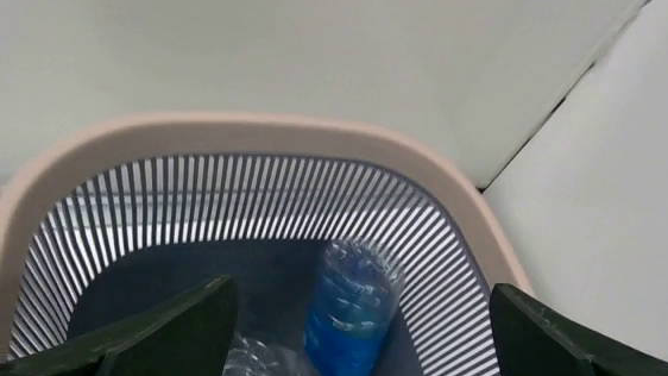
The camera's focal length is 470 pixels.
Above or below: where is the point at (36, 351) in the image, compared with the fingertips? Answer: The point at (36, 351) appears below the fingertips in the image.
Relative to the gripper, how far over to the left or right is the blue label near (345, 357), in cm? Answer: Estimate: 2.2cm to the left.
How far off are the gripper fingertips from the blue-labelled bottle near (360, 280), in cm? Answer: approx 21.4cm
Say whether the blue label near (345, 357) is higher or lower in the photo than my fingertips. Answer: The blue label near (345, 357) is lower in the photo.
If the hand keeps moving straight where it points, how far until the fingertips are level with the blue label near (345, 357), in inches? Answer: Approx. 3.1in.
